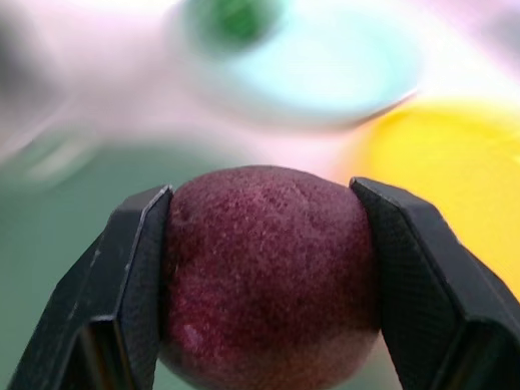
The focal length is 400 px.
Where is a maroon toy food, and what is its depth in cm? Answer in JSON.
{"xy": [270, 297], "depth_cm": 7.2}
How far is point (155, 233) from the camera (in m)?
0.082
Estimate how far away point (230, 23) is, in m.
0.301
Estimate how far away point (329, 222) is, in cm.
8.2
